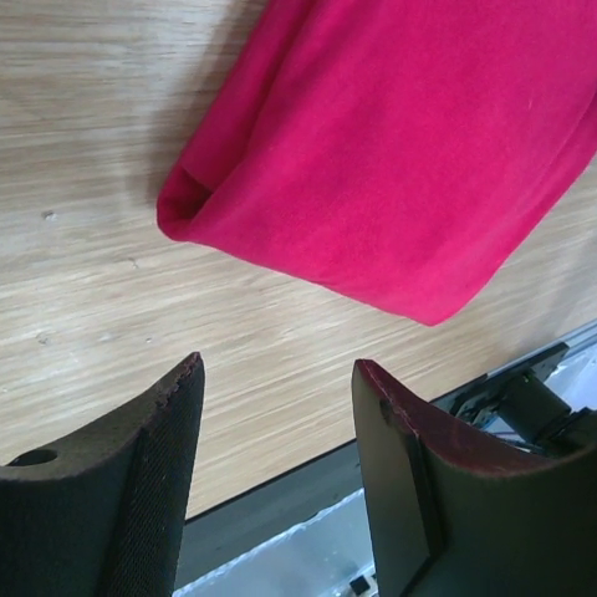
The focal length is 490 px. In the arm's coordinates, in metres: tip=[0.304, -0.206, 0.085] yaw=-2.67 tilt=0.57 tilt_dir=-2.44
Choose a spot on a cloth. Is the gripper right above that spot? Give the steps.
Cloth: at (386, 143)
Going straight down, the gripper lands at: (183, 238)
Gap right in the image ≈ 0.076 m
Gap up in the image ≈ 0.033 m
Image right, in the arm's axes = (cos(yaw), sin(yaw)) = (cos(-2.67), sin(-2.67)) = (-0.891, -0.454)
Image up, in the arm's axes = (-sin(yaw), cos(yaw)) = (0.454, -0.891)
Move = gap right × image right + gap up × image up = 0.076 × (-0.891, -0.454) + 0.033 × (0.454, -0.891) = (-0.053, -0.064) m
New position = tip + move = (0.304, -0.206) + (-0.053, -0.064) = (0.251, -0.270) m
Length of the move = √((-0.053)² + (-0.064)²) = 0.083 m
Lined up (within 0.02 m)? 0.083 ≥ 0.02, so no
